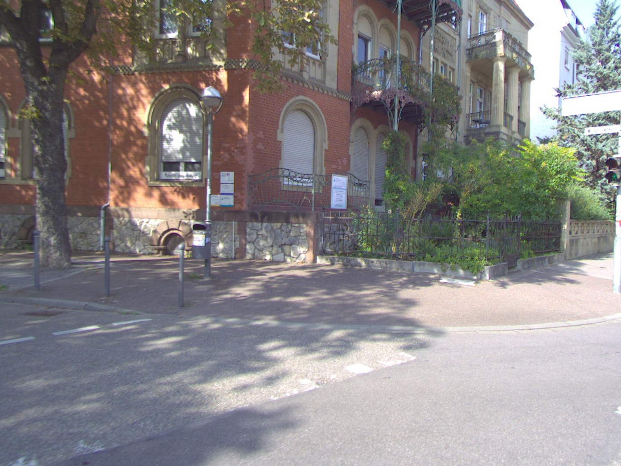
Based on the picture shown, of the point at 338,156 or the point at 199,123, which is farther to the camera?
the point at 338,156

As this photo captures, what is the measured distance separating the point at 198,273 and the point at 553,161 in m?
11.4

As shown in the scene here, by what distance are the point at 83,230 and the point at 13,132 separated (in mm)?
3698

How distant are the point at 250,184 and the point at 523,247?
8.15 metres

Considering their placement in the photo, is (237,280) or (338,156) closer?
(237,280)

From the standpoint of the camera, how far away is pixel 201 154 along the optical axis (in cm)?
1243

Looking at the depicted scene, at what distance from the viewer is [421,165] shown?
1869 centimetres

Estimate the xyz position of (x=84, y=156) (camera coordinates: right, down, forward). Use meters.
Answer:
(-6.78, -2.22, 13.22)

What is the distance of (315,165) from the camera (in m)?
14.0

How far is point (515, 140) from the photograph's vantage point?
844 inches

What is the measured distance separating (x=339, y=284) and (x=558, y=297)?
4.10 metres

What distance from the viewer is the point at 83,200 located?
525 inches

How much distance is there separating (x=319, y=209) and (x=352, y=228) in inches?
42.5

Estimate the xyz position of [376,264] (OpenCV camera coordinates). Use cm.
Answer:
(163, 74, 1070)

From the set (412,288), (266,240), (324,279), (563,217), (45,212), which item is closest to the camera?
(412,288)

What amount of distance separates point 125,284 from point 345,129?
9.11 meters

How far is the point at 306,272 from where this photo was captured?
32.2 ft

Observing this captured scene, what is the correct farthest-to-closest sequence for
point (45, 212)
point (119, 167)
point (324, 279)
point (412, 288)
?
point (119, 167) > point (45, 212) > point (324, 279) > point (412, 288)

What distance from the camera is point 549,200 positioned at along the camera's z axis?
1407 centimetres

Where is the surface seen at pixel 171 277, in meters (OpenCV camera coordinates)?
(-2.74, 0.85, 8.75)

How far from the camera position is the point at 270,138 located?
12413 mm

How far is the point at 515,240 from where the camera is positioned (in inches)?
463

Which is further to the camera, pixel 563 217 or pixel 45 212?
pixel 563 217
